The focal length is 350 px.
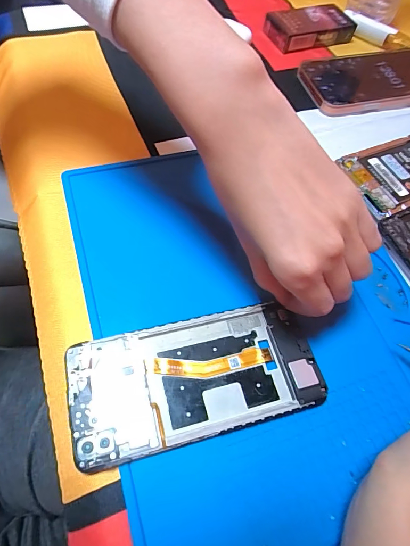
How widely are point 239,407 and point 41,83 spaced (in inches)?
13.61

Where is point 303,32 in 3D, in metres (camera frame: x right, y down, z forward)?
(0.112, -0.274, 0.401)

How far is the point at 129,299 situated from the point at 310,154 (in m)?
0.146

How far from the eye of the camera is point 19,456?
0.312 meters

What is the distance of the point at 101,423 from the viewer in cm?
19.5

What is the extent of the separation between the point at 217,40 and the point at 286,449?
0.218 metres

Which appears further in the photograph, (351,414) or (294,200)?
(351,414)

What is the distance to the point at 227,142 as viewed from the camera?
16.8 centimetres

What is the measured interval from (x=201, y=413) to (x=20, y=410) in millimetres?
213

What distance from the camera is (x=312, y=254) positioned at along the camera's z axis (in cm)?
17.0

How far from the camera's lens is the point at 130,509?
185mm

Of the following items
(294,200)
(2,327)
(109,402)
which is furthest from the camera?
(2,327)

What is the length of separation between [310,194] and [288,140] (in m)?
0.028

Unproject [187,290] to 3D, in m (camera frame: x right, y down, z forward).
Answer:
(-0.013, 0.012, 0.248)

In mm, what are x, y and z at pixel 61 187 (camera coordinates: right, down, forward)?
(-115, -69, 283)

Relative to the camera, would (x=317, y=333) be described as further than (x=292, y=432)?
Yes

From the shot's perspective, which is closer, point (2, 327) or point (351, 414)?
point (351, 414)

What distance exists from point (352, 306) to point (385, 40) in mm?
373

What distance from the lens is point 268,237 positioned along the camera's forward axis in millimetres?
176

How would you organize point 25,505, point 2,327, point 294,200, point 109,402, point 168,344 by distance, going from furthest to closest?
point 2,327 → point 25,505 → point 168,344 → point 109,402 → point 294,200

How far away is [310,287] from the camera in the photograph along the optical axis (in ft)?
0.593

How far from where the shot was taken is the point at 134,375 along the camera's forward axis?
0.211m

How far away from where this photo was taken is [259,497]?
0.194 metres
